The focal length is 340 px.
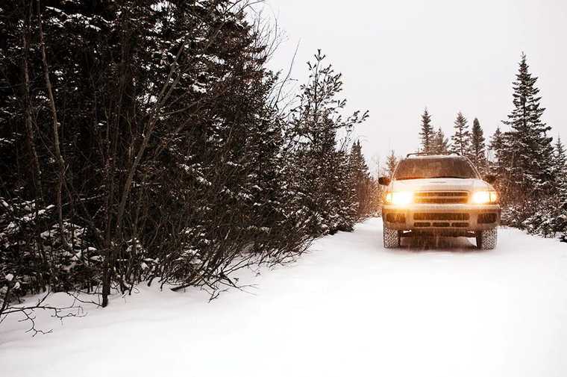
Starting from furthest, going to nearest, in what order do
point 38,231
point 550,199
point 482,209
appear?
1. point 550,199
2. point 482,209
3. point 38,231

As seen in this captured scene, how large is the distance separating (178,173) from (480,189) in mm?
5263

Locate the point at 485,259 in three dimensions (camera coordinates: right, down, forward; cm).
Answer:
(318, 112, 540)

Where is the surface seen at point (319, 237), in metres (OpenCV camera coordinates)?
(0.89, 1.22, 8.48)

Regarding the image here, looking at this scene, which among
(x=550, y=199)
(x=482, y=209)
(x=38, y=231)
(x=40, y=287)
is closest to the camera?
(x=38, y=231)

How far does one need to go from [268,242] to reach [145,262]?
2173 mm

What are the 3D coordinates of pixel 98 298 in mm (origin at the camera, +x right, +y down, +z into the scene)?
(-1582, 942, 2928)

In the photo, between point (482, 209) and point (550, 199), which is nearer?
point (482, 209)

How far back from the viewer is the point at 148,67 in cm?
388

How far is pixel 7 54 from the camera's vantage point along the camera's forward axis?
3.01 m

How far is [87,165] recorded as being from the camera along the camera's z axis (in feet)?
10.5

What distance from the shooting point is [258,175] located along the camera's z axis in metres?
5.94

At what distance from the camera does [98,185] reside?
10.7 ft

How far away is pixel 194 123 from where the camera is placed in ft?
10.8

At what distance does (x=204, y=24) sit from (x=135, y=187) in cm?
160

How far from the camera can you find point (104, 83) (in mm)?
2850

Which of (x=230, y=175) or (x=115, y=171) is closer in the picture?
(x=115, y=171)

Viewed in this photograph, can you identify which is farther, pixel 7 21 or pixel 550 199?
pixel 550 199

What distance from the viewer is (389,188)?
654cm

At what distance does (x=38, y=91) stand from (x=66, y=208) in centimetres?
112

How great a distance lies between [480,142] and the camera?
4716 cm

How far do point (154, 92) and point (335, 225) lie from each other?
298 inches

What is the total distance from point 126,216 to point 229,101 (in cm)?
159
